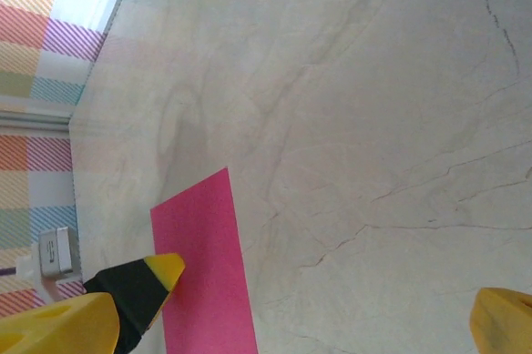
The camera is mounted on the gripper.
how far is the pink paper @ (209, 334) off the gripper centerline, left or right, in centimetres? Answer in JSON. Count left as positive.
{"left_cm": 8.0}

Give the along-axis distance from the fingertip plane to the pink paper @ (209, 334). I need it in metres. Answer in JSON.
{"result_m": 0.182}

